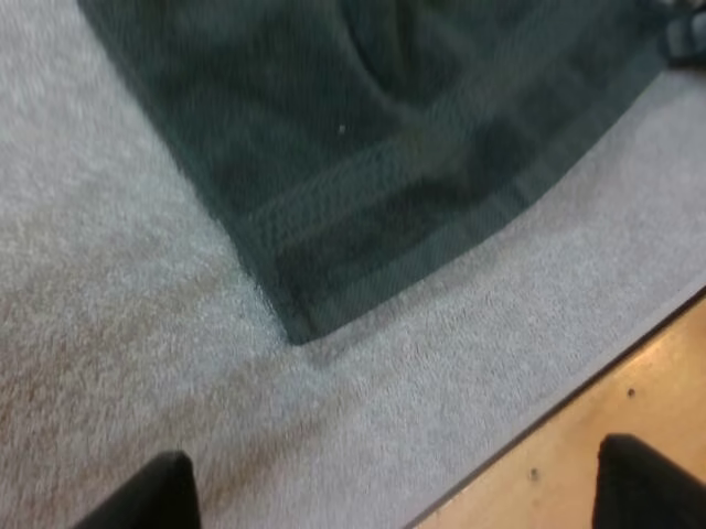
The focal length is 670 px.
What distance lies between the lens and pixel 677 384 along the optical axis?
36.8 cm

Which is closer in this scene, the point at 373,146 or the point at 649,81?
the point at 373,146

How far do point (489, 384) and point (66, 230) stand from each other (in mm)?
214

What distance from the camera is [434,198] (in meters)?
0.339

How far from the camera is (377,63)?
33.1 cm

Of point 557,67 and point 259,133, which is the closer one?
point 259,133

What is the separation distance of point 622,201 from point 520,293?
0.260ft

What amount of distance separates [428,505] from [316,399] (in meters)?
0.078

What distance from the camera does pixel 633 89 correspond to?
371 mm

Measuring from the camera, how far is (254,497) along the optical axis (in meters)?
0.313

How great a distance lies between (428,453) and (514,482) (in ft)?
0.157

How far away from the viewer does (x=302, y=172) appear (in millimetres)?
324

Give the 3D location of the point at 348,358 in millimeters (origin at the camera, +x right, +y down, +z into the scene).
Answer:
(-9, 40, 327)

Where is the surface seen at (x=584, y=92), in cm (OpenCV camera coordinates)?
(11.7, -9.9, 36.4)

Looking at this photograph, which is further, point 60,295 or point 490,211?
point 490,211

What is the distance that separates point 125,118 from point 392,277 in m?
0.145

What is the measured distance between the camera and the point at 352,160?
0.329 m

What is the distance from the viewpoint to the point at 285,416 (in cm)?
31.8

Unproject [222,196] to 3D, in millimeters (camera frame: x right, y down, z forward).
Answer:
(-68, -37, 315)

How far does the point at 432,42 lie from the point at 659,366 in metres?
0.210

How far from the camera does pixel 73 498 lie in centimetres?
29.5
